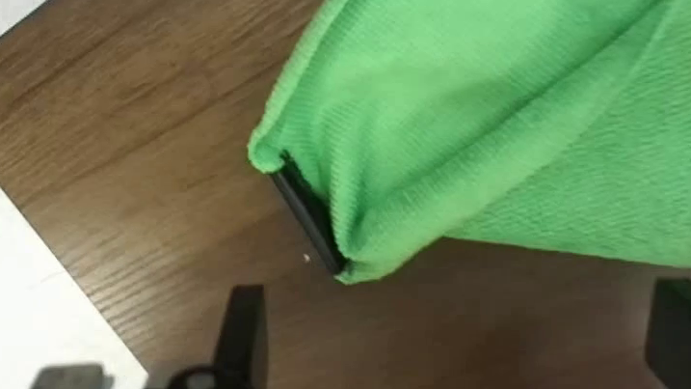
| estimated 3D distance, pixel <626, 68> to the black strip at <307, 214> | 119 millimetres |
| the black strip at <307, 214> z distance from camera | 261 millimetres |
| distant one of pixel <171, 173>, pixel <600, 51> | pixel <171, 173> |
| camera range to pixel <626, 68> | 226 millimetres |
| distance from camera to pixel <465, 54> | 239 millimetres |
| depth to pixel <660, 158> | 248 millimetres |
